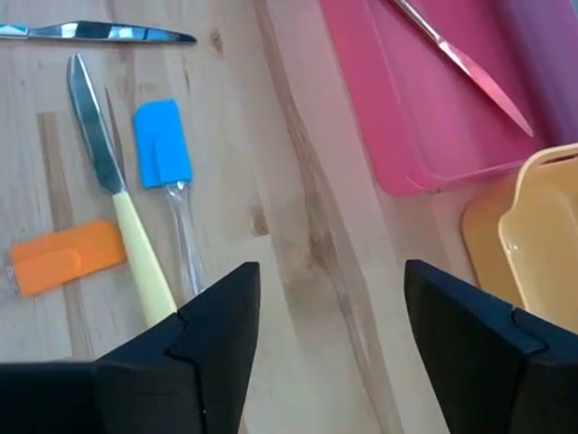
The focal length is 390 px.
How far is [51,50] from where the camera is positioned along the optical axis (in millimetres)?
269

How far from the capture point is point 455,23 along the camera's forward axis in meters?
0.354

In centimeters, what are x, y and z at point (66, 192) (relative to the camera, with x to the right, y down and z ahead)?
(-14.0, -1.6, 25.1)

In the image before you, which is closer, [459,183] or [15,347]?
[15,347]

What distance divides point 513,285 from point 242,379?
0.748 ft

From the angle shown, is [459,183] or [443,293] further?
[459,183]

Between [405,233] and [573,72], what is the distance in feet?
0.651

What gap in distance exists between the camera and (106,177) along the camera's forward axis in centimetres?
25.4

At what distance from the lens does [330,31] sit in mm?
321

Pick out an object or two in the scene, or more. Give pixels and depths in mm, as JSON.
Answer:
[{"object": "yellow-handled knife", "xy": [122, 223], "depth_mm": 249}, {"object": "orange spatula", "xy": [68, 256], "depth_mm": 237}, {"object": "blue spatula", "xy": [161, 144], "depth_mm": 264}]

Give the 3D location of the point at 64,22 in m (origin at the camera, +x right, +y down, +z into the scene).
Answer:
(-0.157, -0.136, 0.276)

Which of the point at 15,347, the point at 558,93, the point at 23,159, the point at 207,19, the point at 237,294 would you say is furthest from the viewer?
the point at 558,93

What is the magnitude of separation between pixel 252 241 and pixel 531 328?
212 millimetres

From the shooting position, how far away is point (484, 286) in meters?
0.285

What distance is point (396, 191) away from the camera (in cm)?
28.7

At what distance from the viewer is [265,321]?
258mm

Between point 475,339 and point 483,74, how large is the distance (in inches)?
13.18

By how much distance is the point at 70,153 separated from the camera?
0.256m
